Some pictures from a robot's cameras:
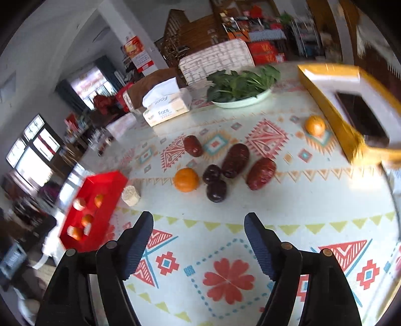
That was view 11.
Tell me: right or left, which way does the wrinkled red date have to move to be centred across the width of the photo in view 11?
Left
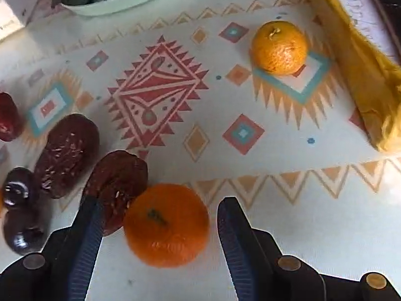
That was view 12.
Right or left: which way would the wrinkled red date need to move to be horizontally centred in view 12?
Right
